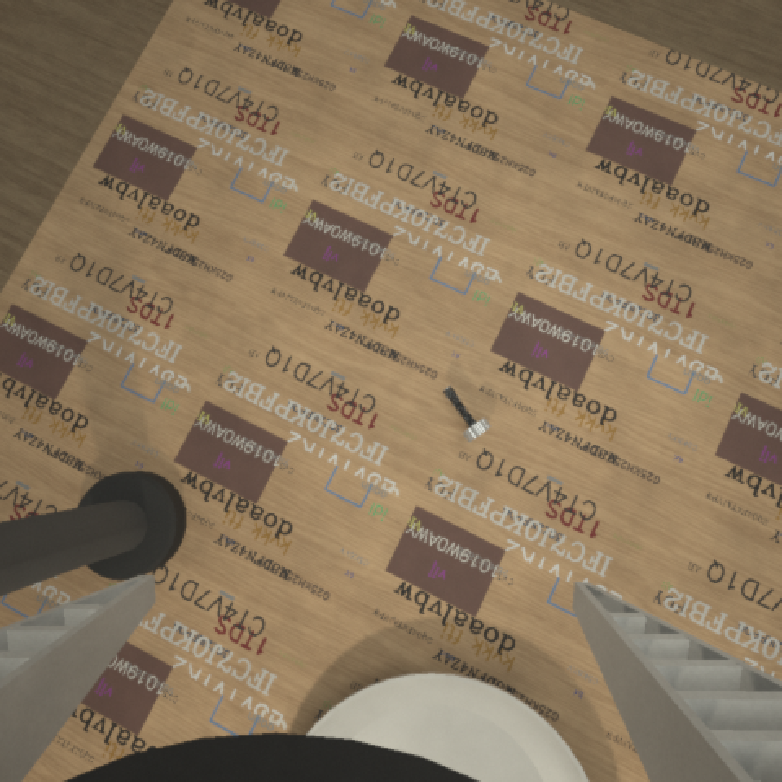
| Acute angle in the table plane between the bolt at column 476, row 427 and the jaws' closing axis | 53° |
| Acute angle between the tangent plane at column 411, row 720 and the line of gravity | 90° |
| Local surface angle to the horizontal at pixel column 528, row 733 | 24° |
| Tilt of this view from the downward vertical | 9° |
